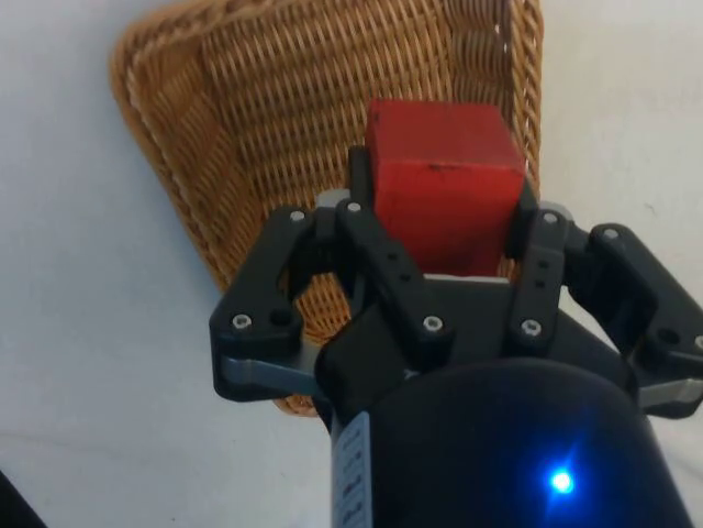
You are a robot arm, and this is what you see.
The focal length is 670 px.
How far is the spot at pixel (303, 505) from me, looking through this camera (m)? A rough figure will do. 0.69
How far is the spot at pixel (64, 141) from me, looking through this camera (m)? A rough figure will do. 0.38
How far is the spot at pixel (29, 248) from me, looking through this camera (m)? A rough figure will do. 0.43
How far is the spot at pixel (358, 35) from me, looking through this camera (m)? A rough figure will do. 0.35
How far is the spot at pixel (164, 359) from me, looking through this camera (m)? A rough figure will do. 0.52
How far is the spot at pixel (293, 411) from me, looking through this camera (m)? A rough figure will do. 0.46
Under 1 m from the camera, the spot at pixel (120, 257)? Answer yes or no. yes
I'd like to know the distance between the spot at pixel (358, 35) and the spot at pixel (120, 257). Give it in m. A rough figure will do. 0.22
